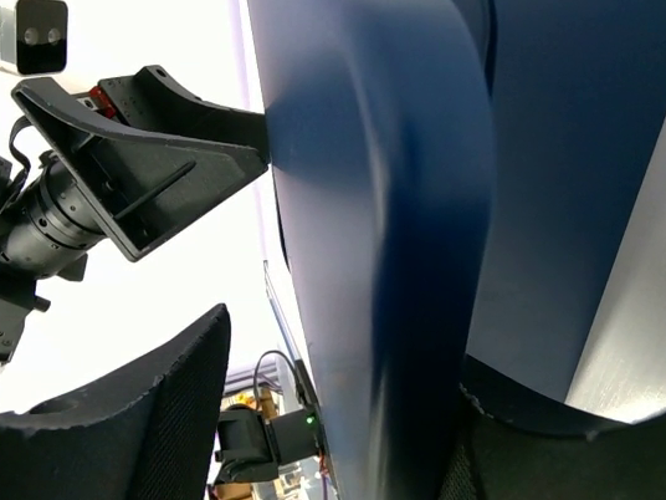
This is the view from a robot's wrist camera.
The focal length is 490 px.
**Question:** Let me know the depth of the spot at pixel (634, 239).
**Answer:** 5.1in

**Question:** Let me know the depth of the spot at pixel (90, 31).
**Answer:** 22.0in

**Question:** Let me know the depth of the spot at pixel (106, 326).
**Answer:** 32.8in

**Question:** Let me know the depth of the spot at pixel (122, 55).
**Answer:** 23.1in

**Question:** Let me know the depth of the spot at pixel (129, 469).
**Answer:** 2.6in

